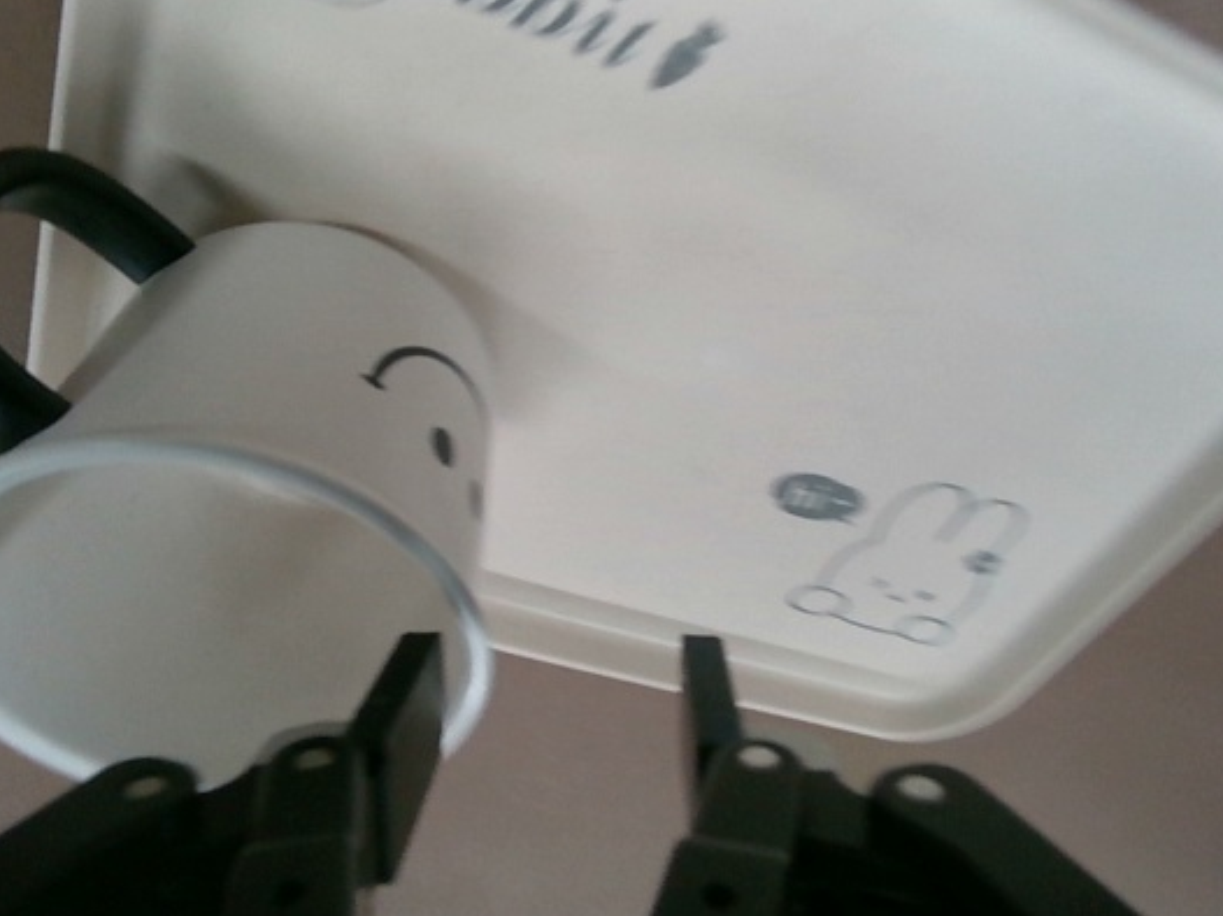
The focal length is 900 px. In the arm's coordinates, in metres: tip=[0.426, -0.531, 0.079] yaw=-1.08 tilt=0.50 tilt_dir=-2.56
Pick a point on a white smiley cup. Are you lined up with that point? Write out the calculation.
White smiley cup: pixel (282, 368)
Spot straight below the gripper: (556, 429)
Error right in the image: about -0.044 m
Error up in the image: about 0.061 m
Image right, in the arm's axes = (cos(yaw), sin(yaw)) = (cos(-1.08), sin(-1.08)) = (0.471, -0.882)
Image up, in the arm's axes = (-sin(yaw), cos(yaw)) = (0.882, 0.471)
Move = error right * image right + error up * image up = -0.044 * (0.471, -0.882) + 0.061 * (0.882, 0.471) = (0.033, 0.068) m
Target = tip + move = (0.426, -0.531) + (0.033, 0.068) = (0.459, -0.463) m
Distance to move = sqrt(0.033^2 + 0.068^2) = 0.076 m
Lined up (within 0.02 m)? 0.076 >= 0.02, so no
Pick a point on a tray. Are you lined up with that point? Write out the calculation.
Tray: pixel (907, 229)
Spot straight below the gripper: (556, 429)
Error right in the image: about 0.084 m
Error up in the image: about 0.054 m
Image right, in the arm's axes = (cos(yaw), sin(yaw)) = (cos(-1.08), sin(-1.08)) = (0.471, -0.882)
Image up, in the arm's axes = (-sin(yaw), cos(yaw)) = (0.882, 0.471)
Move = error right * image right + error up * image up = 0.084 * (0.471, -0.882) + 0.054 * (0.882, 0.471) = (0.087, -0.049) m
Target = tip + move = (0.426, -0.531) + (0.087, -0.049) = (0.513, -0.580) m
Distance to move = sqrt(0.087^2 + (-0.049)^2) = 0.100 m
Lined up (within 0.02 m)? 0.100 >= 0.02, so no
